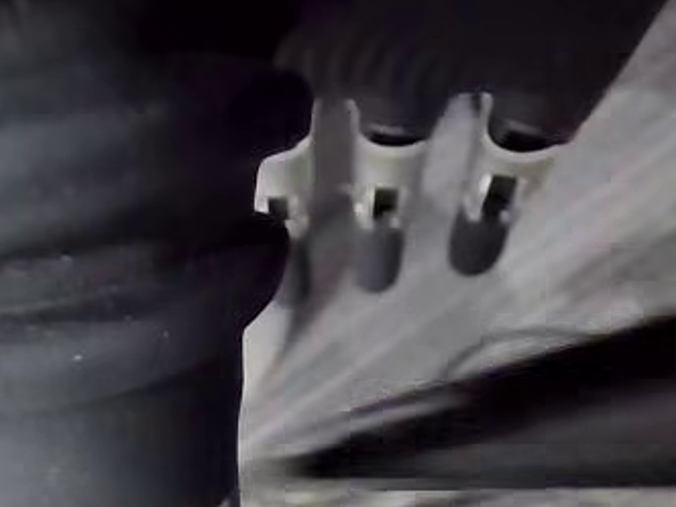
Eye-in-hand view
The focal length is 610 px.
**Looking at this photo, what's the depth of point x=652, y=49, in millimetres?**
674mm

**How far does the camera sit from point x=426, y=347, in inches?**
25in

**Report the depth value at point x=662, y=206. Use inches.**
24in

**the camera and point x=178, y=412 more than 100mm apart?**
no

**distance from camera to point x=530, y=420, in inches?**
4in

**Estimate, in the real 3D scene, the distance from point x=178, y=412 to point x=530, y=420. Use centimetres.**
6cm

